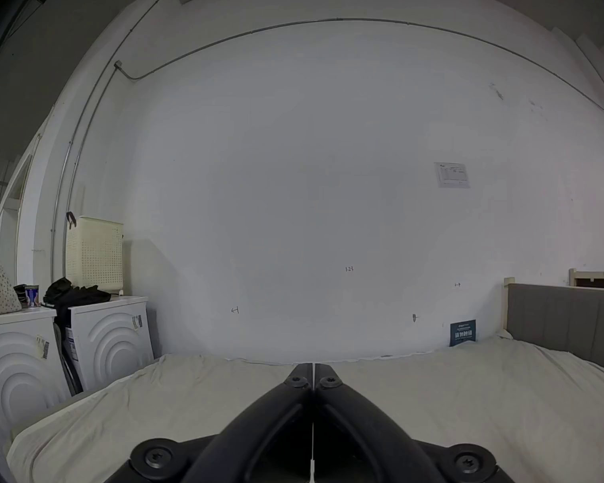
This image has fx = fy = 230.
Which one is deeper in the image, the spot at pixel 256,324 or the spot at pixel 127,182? The spot at pixel 127,182
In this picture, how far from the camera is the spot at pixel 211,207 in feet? Approx. 4.3 feet
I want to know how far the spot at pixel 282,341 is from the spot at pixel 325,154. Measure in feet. Approx. 3.5 feet
